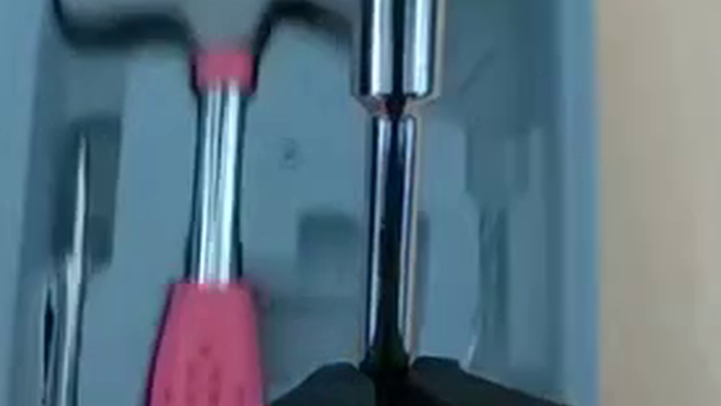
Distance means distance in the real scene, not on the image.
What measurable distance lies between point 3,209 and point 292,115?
6.6 centimetres

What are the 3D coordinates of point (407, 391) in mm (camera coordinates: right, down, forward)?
(5, 20, 90)

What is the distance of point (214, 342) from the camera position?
6.50 inches

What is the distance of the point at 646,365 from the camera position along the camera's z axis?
0.592 ft

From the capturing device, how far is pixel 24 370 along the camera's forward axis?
0.168 m

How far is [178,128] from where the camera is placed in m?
0.181

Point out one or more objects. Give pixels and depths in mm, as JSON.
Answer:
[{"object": "red-handled hammer", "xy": [209, 175], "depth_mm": 176}, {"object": "thin steel shaft", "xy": [376, 316], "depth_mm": 102}]

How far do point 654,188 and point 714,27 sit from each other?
0.039 m

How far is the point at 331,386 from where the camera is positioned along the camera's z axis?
89 millimetres

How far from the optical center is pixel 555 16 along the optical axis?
0.636 feet

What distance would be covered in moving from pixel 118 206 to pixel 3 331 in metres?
0.035

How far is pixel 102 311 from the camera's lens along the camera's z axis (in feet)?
0.567

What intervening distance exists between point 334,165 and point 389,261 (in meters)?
0.079

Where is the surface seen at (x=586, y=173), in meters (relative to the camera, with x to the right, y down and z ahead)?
(0.048, -0.006, 0.187)

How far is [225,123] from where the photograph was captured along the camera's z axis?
0.179m
